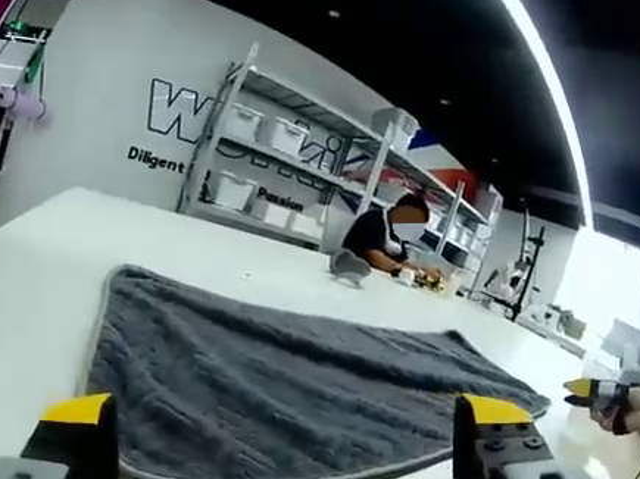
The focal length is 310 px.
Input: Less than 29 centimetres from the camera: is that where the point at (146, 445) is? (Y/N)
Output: Y
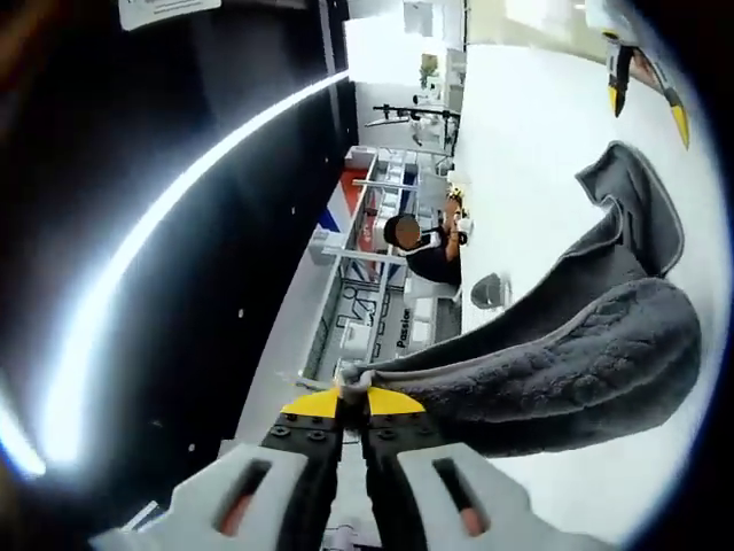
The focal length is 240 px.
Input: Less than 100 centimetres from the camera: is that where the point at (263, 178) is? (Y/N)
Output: N
